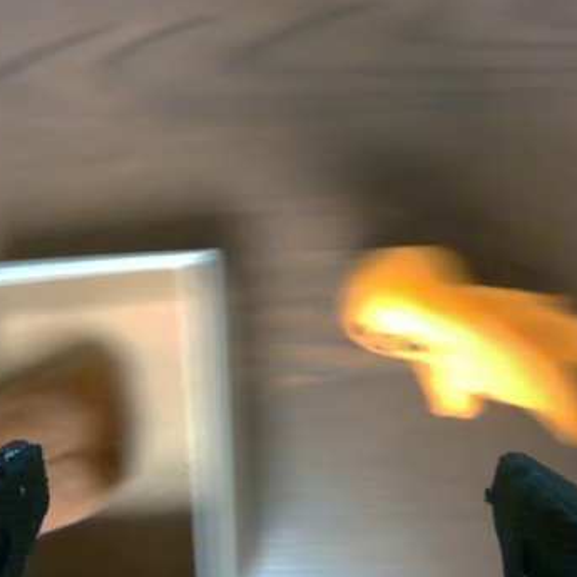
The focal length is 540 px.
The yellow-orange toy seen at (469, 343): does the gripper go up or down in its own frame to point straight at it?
down
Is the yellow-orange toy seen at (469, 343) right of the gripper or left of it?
right
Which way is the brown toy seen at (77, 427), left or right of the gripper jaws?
left
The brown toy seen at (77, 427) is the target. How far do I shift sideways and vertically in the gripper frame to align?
100 mm left and 114 mm down
